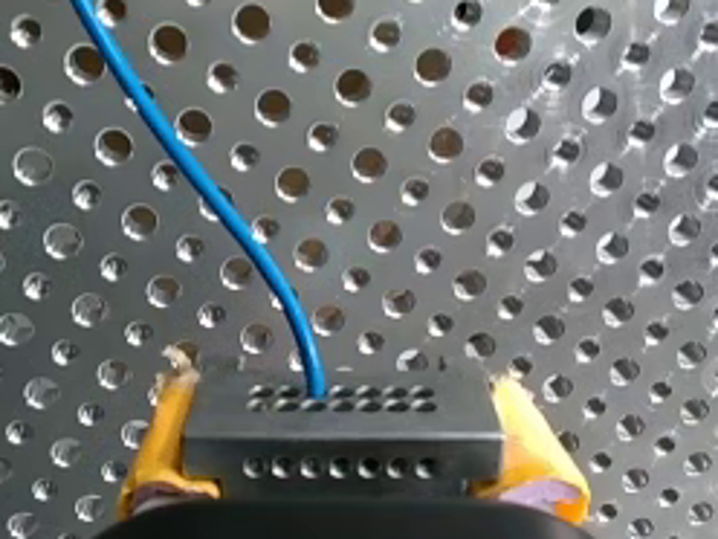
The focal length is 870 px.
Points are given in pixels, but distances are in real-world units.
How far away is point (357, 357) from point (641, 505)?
109mm

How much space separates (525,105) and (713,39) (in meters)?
0.051

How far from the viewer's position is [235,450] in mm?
106

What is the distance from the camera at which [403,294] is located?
243mm

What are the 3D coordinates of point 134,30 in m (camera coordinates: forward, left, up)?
(0.201, 0.052, 0.055)

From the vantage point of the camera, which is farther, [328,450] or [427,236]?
[427,236]

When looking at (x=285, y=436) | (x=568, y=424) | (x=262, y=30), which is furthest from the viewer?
(x=568, y=424)

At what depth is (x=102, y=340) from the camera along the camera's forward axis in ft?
0.753

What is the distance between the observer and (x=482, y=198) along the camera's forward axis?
0.755ft

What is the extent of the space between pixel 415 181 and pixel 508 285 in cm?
4.0

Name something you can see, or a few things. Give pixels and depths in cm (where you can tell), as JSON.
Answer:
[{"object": "blue cable", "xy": [180, 157]}, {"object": "black connector", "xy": [343, 433], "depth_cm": 10.7}]

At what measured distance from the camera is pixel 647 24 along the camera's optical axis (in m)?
0.219

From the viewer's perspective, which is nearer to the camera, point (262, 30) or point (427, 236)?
point (262, 30)

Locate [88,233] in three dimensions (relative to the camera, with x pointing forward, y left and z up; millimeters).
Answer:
(218, 68, 9)

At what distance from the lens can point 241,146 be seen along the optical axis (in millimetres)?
219

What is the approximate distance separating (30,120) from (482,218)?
11.6cm

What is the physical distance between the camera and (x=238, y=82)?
0.687 ft

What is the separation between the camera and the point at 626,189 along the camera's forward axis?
23.5 centimetres
